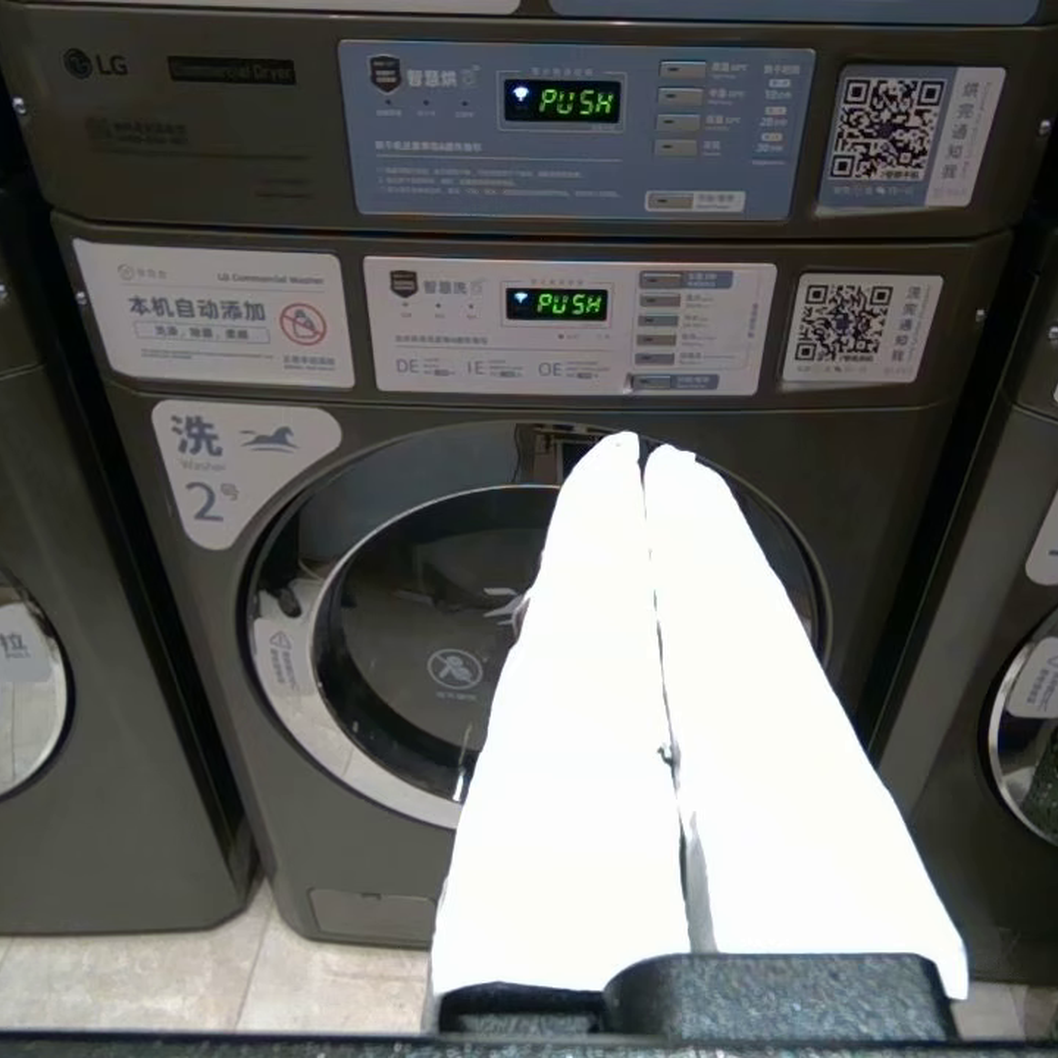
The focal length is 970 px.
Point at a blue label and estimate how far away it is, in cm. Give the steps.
Location: (503, 130)
Edge pixels: (348, 126), (801, 136)
Apparent span = sqrt((801 - 348)**2 + (136 - 126)**2) = 453 px
True span ~ 28.0 cm
Distance from the camera = focal length * true span / apparent span = 970 * 28.0 / 453 = 60.0 cm
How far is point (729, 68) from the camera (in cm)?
57.1
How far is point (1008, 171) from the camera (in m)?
0.63
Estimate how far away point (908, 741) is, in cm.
98.9
